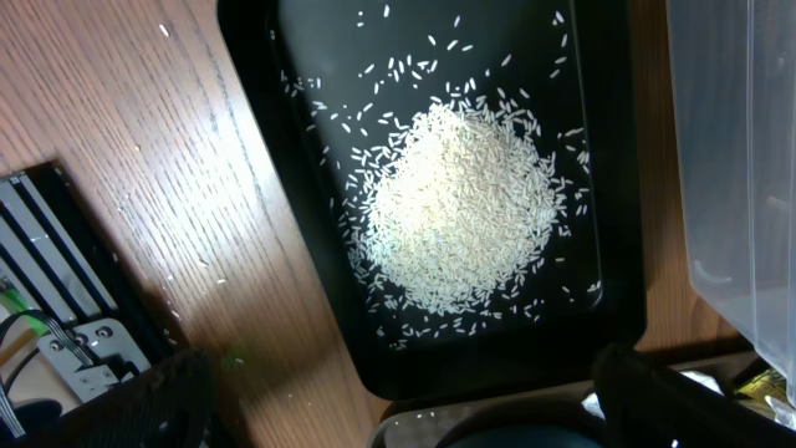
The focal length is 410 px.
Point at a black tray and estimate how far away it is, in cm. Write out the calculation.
Pixel: (300, 36)
Endpoints: (289, 201), (637, 183)
Size in pixels = √((637 - 289)² + (201 - 183)²) = 348 px
Physical size ≈ 20.0 cm
Depth = focal length · physical size / size in pixels = 410 · 20.0 / 348 = 23.6 cm
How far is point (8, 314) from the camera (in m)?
0.279
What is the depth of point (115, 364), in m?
0.290
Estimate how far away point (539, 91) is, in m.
0.235
